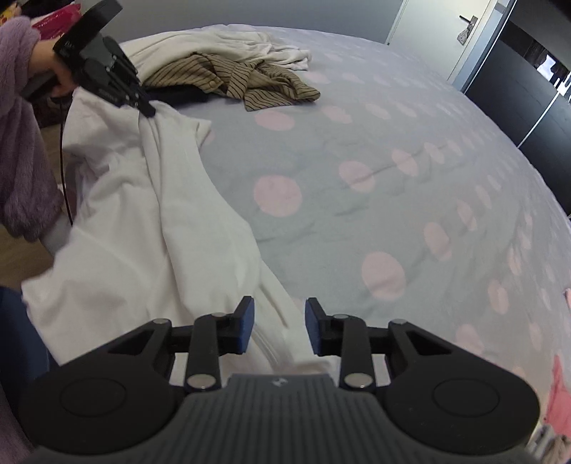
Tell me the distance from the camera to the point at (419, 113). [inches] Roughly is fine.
27 inches.
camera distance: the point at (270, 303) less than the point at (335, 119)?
Yep.
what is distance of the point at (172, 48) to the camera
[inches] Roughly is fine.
16 inches.
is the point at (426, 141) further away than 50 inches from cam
Nope.
